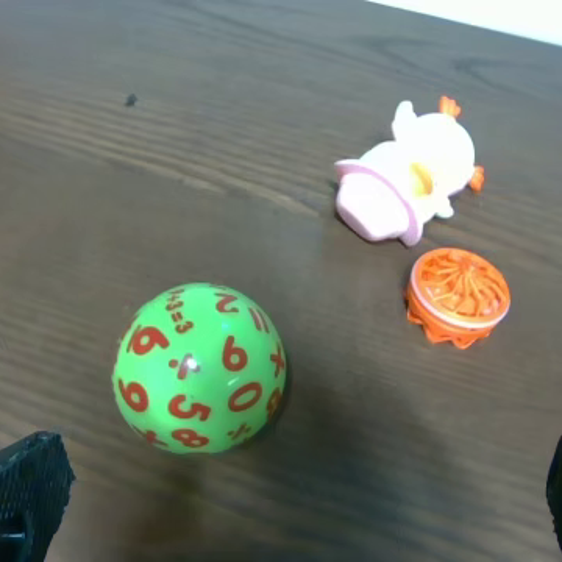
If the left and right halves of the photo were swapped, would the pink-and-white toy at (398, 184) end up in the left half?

yes

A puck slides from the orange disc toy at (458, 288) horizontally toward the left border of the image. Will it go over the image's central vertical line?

yes

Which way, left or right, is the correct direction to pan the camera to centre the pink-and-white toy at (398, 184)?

right

